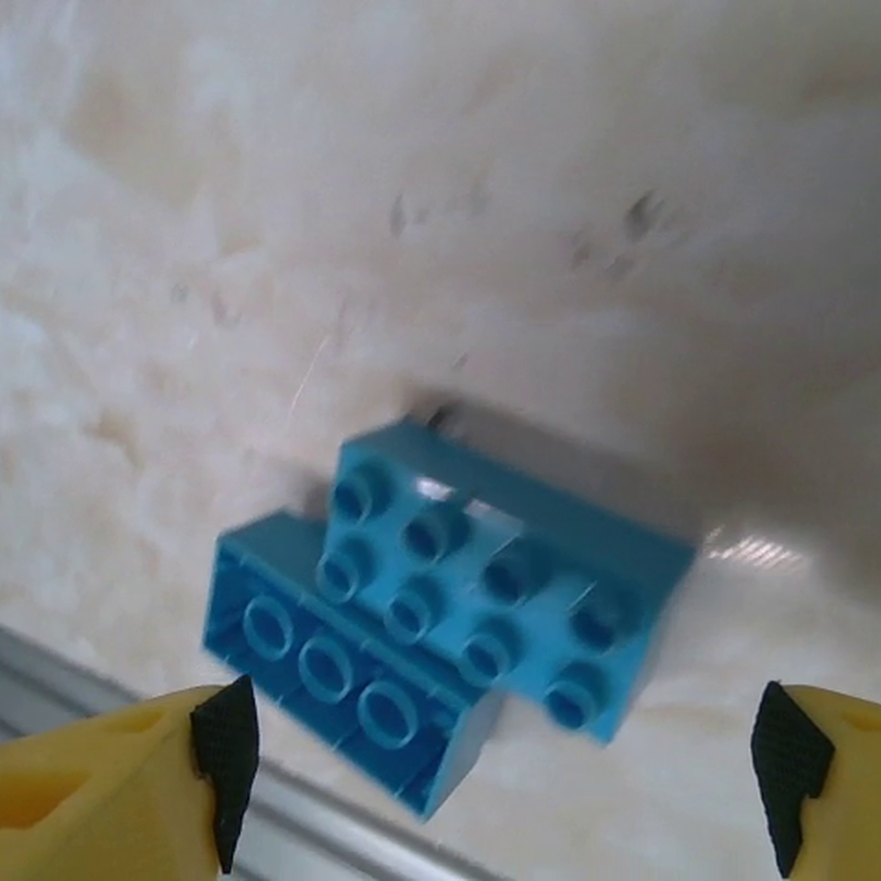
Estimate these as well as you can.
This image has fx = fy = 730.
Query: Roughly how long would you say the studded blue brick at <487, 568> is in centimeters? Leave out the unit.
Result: 6.1
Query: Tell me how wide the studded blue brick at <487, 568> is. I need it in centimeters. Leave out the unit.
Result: 3.6
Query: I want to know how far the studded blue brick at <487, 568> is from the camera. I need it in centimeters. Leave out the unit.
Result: 11.8
